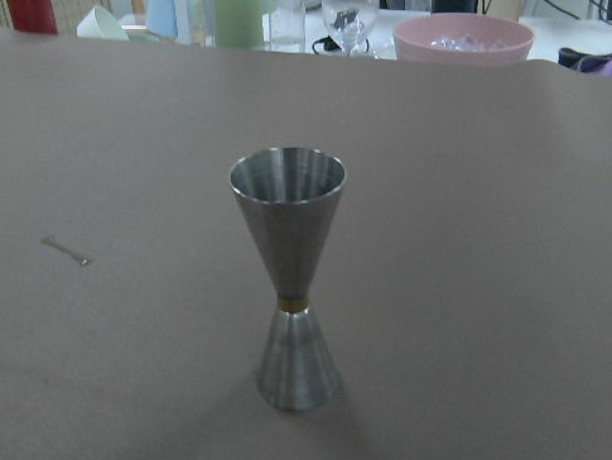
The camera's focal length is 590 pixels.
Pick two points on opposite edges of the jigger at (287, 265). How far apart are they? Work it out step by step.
True span ~ 12.3 cm
Endpoints: (287, 148), (287, 408)
Apparent span = 408 - 148 = 260 px
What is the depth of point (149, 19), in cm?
93.4
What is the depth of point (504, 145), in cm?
51.3
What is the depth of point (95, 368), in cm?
30.7
